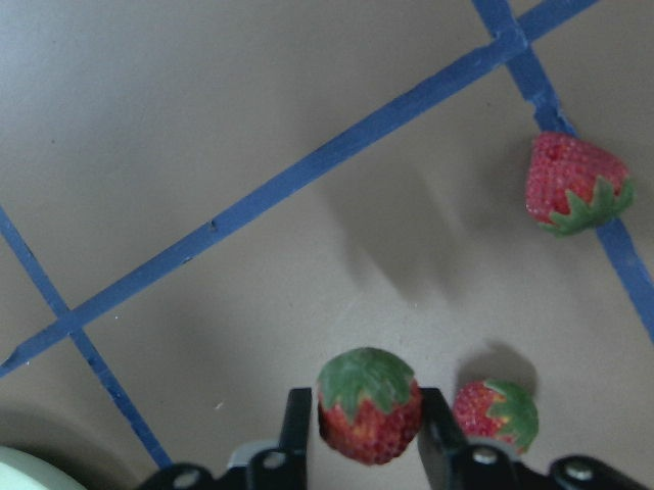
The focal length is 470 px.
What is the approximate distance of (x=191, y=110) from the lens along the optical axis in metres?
0.199

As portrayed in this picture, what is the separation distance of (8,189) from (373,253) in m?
0.182

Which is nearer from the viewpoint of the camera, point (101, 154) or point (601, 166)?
point (601, 166)

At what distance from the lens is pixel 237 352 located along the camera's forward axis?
0.728 feet

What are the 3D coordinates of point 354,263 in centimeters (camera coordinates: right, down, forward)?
(1.1, 0.7, 19.8)

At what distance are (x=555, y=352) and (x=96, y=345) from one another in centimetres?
21.5

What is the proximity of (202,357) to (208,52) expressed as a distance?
137 mm

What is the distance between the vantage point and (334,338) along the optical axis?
0.208 metres

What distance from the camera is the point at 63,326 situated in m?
0.243

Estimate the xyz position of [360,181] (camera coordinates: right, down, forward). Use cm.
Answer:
(1.3, -2.6, 18.9)

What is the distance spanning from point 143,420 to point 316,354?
105 millimetres

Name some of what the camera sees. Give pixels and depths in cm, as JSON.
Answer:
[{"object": "blue tape", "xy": [337, 154], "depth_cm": 18.9}, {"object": "strawberry", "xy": [368, 408], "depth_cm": 13.6}]

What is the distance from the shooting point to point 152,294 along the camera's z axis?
8.88 inches

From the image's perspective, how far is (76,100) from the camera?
0.693ft

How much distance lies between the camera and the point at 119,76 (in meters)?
0.203

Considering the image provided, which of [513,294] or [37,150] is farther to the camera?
[37,150]

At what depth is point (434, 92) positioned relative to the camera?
0.573ft

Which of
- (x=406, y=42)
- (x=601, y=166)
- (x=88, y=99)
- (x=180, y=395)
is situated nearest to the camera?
(x=601, y=166)
